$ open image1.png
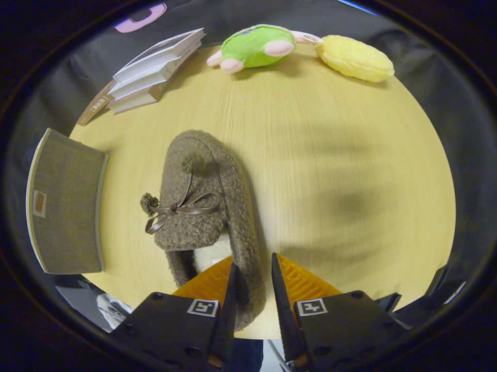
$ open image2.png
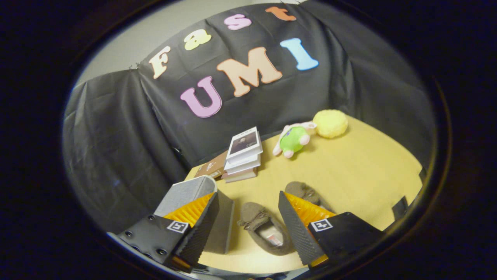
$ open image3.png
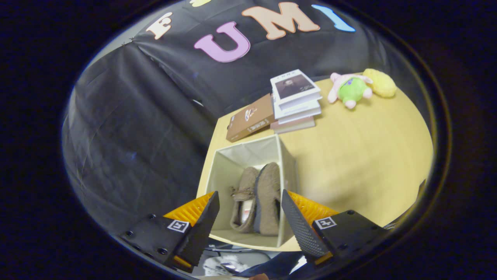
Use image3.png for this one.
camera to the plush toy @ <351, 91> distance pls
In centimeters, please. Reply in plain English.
That's 31.4 cm.
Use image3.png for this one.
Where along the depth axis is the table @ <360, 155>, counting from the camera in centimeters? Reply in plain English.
27.4 cm.
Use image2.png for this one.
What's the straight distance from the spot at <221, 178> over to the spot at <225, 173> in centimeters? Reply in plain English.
approx 7.5 cm
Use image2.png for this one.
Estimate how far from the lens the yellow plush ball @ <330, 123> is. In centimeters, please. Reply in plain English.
Approximately 48.3 cm.
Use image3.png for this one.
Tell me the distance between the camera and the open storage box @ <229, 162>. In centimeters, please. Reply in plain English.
Close to 42.4 cm.
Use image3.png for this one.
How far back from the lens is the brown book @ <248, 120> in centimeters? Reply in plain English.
Estimated at 57.6 cm.
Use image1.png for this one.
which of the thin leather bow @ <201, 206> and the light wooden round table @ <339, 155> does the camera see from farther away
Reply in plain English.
The light wooden round table sits farther back.
